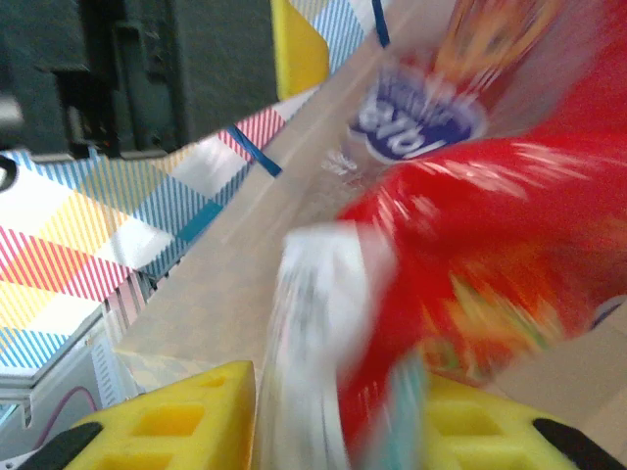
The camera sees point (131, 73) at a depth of 12.4 cm.
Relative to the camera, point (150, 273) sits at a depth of 66.1 cm.
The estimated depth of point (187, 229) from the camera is 64.6 cm.
